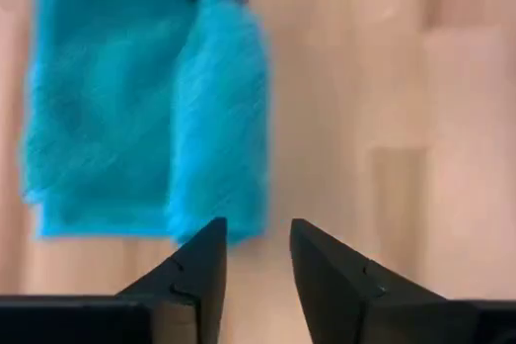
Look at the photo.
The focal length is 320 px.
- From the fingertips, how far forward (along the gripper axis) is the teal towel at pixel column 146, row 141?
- ~6.2 centimeters
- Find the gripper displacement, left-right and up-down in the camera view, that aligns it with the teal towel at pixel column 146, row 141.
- Left by 5.6 centimeters, then up by 1.8 centimeters
